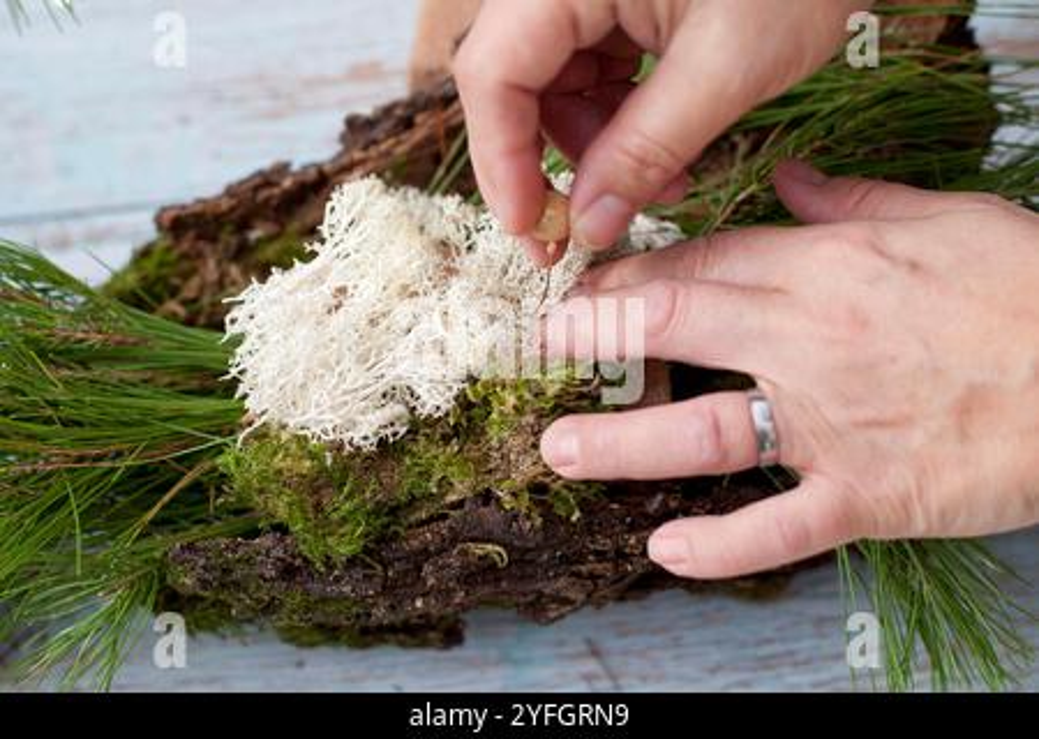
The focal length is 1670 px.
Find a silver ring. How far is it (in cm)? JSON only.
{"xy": [763, 428], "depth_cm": 43.8}
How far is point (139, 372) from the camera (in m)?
0.52
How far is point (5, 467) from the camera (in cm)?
48.6
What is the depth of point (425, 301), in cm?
46.9
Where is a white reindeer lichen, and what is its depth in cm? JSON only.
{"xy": [389, 317], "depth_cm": 47.0}
